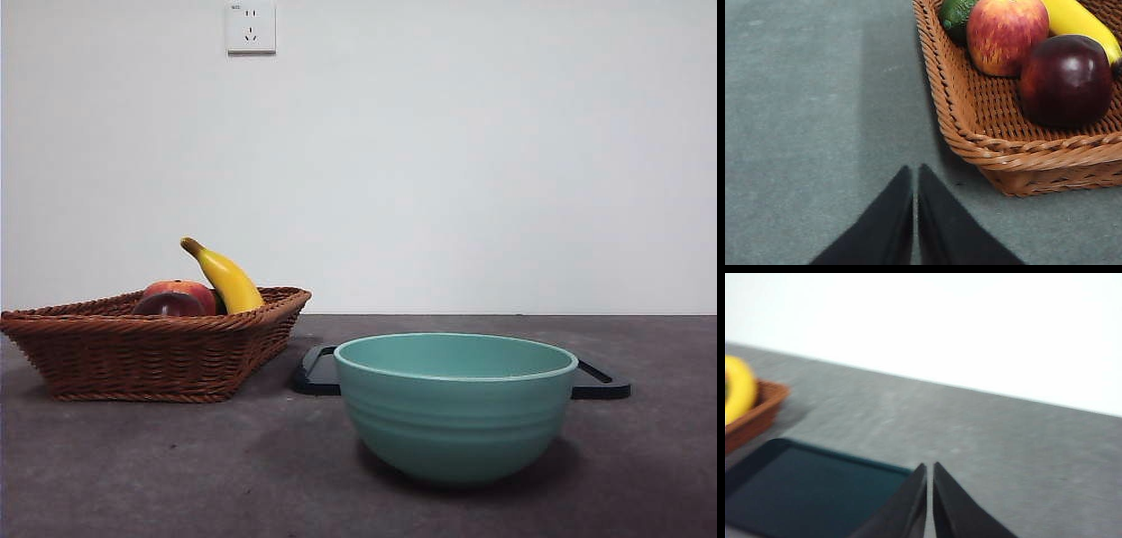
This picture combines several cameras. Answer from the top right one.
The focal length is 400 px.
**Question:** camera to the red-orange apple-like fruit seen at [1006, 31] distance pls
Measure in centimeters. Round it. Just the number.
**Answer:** 32

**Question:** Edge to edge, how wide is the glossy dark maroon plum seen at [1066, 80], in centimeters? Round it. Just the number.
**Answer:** 6

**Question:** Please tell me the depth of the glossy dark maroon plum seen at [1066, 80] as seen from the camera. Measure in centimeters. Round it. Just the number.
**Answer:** 26

